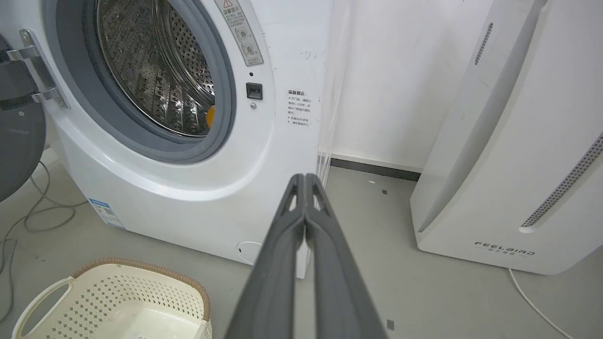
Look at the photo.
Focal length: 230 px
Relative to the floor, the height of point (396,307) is 0.0 inches.
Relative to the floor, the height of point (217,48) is 21.1 inches.
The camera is 23.8 inches above the floor.
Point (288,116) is 18.3 inches above the floor.
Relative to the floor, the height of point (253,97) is 18.7 inches.
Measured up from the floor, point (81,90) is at 17.6 inches.
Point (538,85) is 19.8 inches above the floor.
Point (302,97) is 19.4 inches above the floor.
